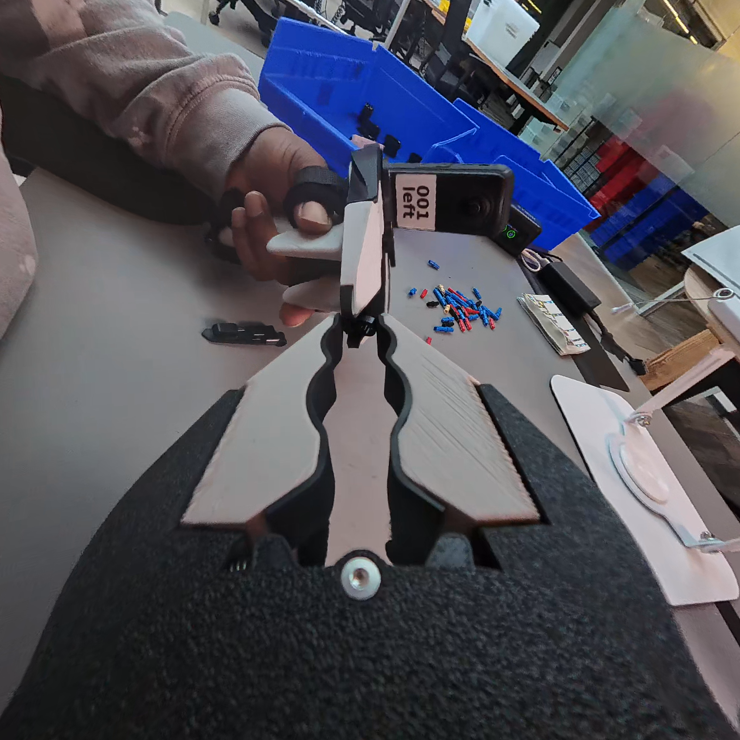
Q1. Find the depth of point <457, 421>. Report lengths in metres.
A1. That's 0.085 metres.

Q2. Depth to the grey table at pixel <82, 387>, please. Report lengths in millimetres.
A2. The grey table at pixel <82, 387> sits about 174 millimetres away.

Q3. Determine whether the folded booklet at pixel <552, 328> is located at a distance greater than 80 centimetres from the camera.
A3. nope

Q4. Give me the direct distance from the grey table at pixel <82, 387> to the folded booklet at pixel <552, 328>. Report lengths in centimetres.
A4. Best guess: 50.4 centimetres.

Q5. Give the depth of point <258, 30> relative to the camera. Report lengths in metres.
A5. Maybe 2.628 metres.

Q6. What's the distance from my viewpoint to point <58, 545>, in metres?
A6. Depth: 0.142 metres.

